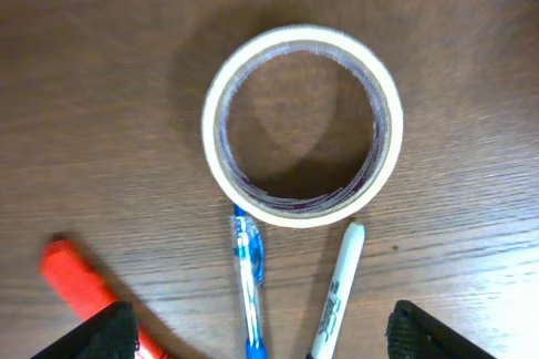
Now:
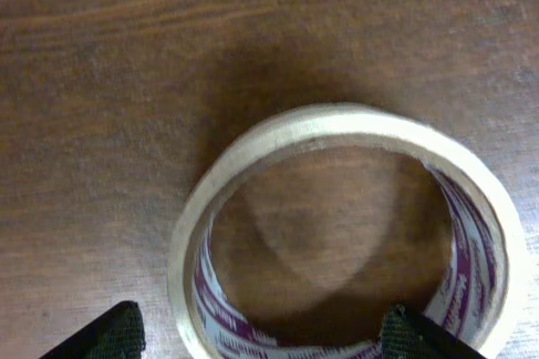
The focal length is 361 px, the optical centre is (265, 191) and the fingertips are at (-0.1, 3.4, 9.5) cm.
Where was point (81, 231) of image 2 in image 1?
[147, 119]
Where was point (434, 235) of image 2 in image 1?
[362, 119]
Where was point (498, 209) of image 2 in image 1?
[386, 93]
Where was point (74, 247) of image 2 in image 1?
[142, 130]
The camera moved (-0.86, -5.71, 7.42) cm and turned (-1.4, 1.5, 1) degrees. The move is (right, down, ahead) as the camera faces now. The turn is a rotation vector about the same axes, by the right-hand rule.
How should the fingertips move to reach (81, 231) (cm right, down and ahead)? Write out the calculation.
Match in image 1: (147, 119)
Lens distortion: small
Corrected for the turn = (147, 119) rotated by (1.4, -1.5, -1) degrees = (134, 111)
Parallax in y = 111 - 231 = -120 px
Pixels from centre = 111 - 191 = -80 px
Depth = (focal length * move down - pixels from centre * move ahead) / parallax = (361 * (-5.71) - (-80) * 7.42) / (-120) = (-2061.31 - (-593.6)) / (-120) = -1467.71 / (-120) = 12.2 cm
Right of the camera = (x - centre x) * depth / focal length = (81 - 265) * 12.2 / 361 = -6.2 cm
Down from the camera = (y - centre y) * depth / focal length = (231 - 191) * 12.2 / 361 = 1.4 cm
Offset = (right, down, depth) - fingertips = (-6.2, 1.4, 12.2) - (-0.1, 3.4, 9.5) = (-6.1, -2.0, 2.7) cm
Would closing now pinch that exact spot? no
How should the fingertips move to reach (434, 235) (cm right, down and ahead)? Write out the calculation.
Match in image 1: (362, 119)
Lens distortion: small
Corrected for the turn = (362, 119) rotated by (1.4, -1.5, -1) degrees = (351, 109)
Parallax in y = 109 - 235 = -126 px
Pixels from centre = 109 - 191 = -82 px
Depth = (focal length * move down - pixels from centre * move ahead) / parallax = (361 * (-5.71) - (-82) * 7.42) / (-126) = (-2061.31 - (-608.44)) / (-126) = -1452.87 / (-126) = 11.5 cm
Right of the camera = (x - centre x) * depth / focal length = (434 - 265) * 11.5 / 361 = 5.4 cm
Down from the camera = (y - centre y) * depth / focal length = (235 - 191) * 11.5 / 361 = 1.4 cm
Offset = (right, down, depth) - fingertips = (5.4, 1.4, 11.5) - (-0.1, 3.4, 9.5) = (5.5, -2.0, 2.0) cm
Would closing now pinch that exact spot? no
